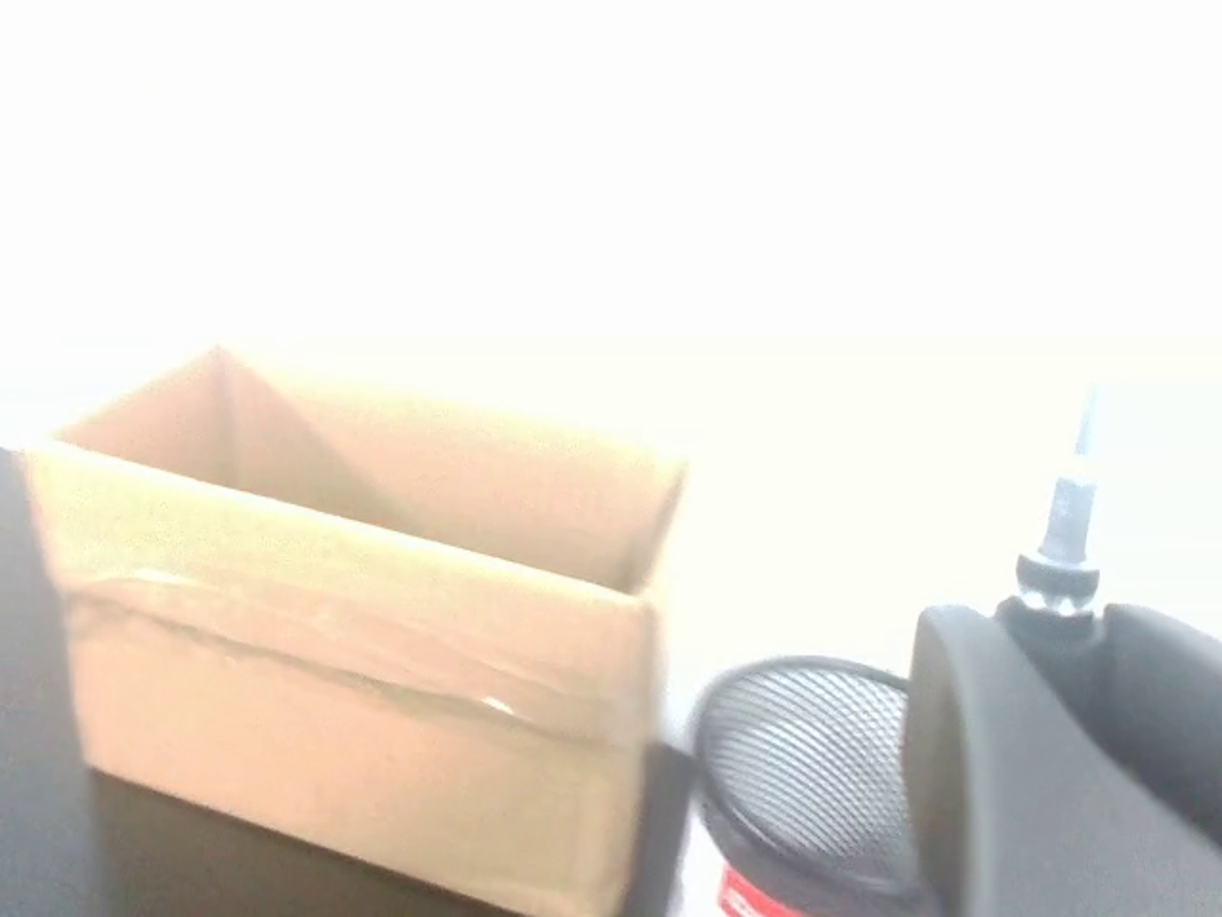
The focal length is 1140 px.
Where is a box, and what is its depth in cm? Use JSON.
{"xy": [363, 631], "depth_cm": 36.1}
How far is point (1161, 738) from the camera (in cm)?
10.3
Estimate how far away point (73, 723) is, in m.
0.440
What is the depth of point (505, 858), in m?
0.384
